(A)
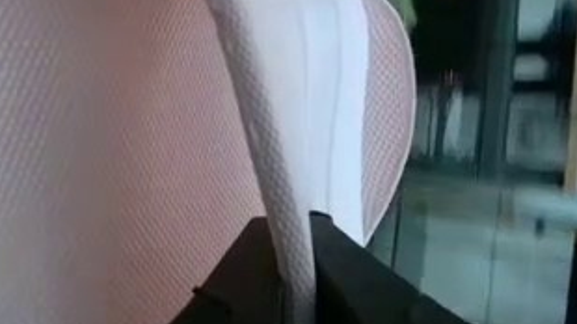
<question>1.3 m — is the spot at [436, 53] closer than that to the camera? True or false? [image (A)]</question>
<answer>False</answer>
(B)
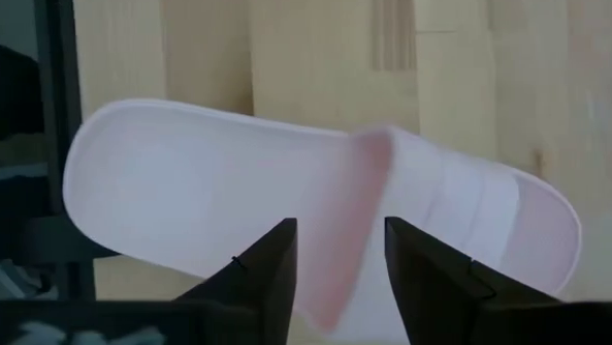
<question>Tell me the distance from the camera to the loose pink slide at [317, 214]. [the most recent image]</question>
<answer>Depth: 0.17 m.</answer>
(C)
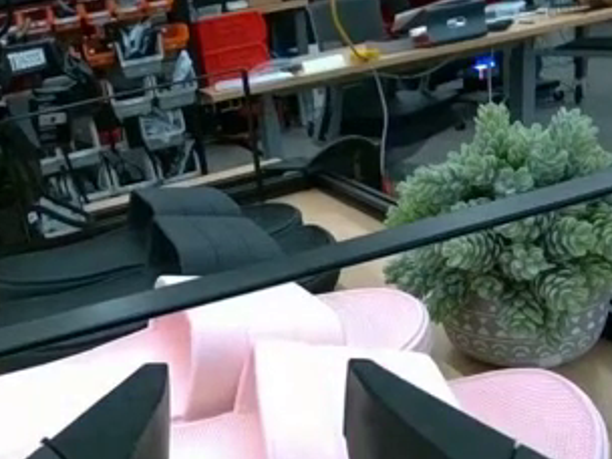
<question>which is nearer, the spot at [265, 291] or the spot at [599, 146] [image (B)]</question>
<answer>The spot at [265, 291], I think.</answer>
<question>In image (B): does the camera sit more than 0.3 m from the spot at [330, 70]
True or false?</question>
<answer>False</answer>
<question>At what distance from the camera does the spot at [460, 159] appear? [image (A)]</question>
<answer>About 2.58 m from the camera.</answer>
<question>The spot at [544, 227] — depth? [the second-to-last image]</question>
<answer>Looks like 0.18 m.</answer>
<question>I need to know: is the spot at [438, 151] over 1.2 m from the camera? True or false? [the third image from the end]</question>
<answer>True</answer>
